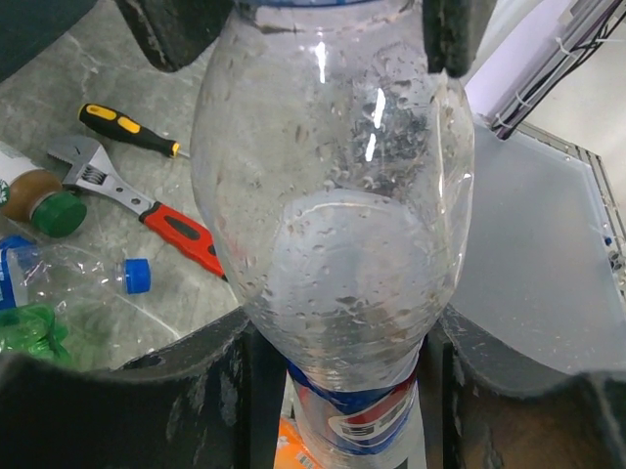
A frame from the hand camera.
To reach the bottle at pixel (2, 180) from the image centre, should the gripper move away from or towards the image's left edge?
towards

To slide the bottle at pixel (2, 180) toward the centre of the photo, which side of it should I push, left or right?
left

